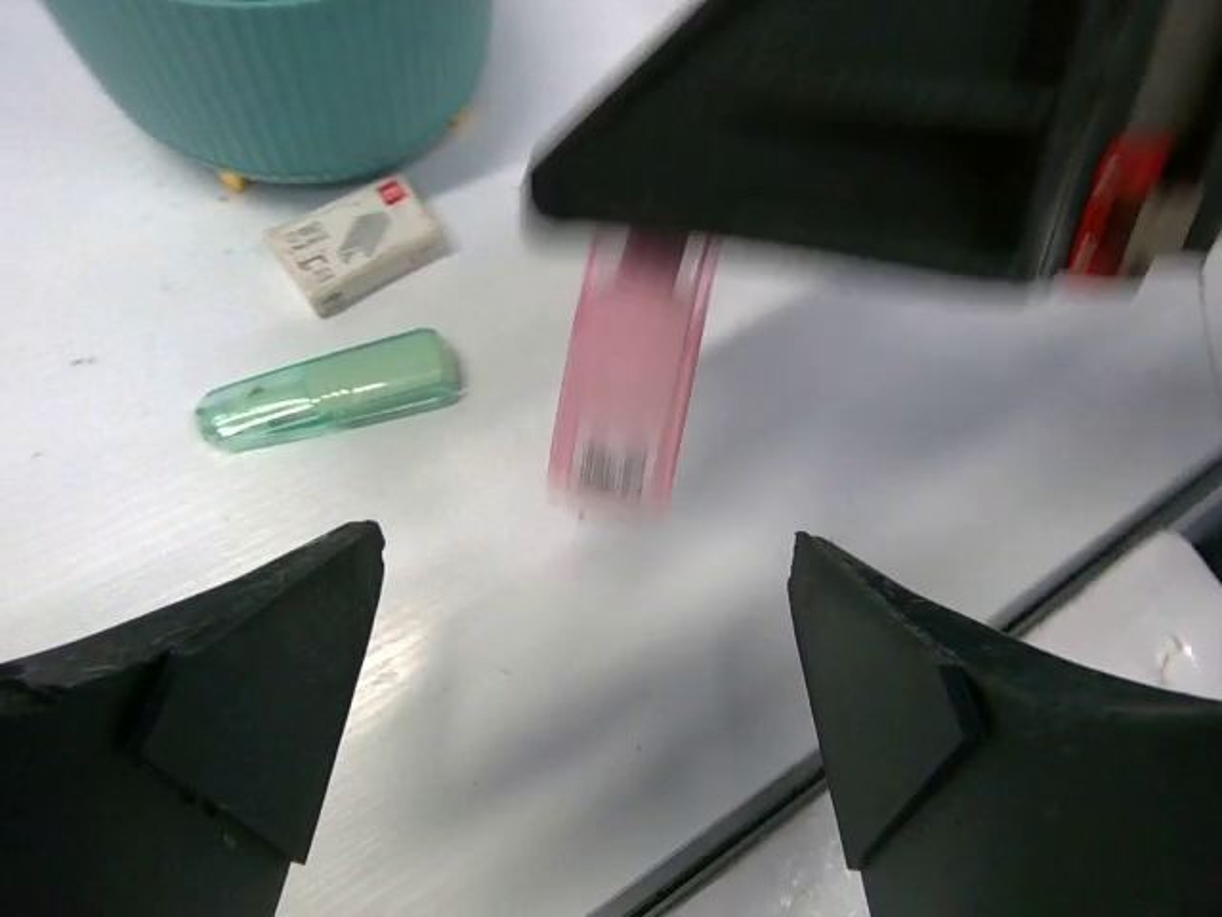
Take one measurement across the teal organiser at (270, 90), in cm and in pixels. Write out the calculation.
Actual size ≈ 11.7 cm
Opposite edges: (107, 91), (472, 91)
Apparent size = 472 - 107 = 365 px
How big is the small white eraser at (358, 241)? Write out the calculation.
Actual size ≈ 5.4 cm
Opposite edges: (293, 277), (427, 205)
Apparent size = sqrt((427 - 293)^2 + (277 - 205)^2) = 152 px
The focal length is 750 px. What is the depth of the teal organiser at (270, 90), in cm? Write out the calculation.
Depth = focal length * actual size / apparent size = 750 * 11.7 / 365 = 24.0 cm
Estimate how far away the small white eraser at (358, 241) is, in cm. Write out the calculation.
Depth = focal length * actual size / apparent size = 750 * 5.4 / 152 = 26.6 cm
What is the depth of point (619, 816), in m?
0.236
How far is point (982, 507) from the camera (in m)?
0.290
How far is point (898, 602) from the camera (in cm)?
10.4
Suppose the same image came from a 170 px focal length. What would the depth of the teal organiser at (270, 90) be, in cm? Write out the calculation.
Depth = focal length * actual size / apparent size = 170 * 11.7 / 365 = 5.4 cm
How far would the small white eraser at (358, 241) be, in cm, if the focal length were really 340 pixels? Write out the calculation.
Depth = focal length * actual size / apparent size = 340 * 5.4 / 152 = 12.1 cm
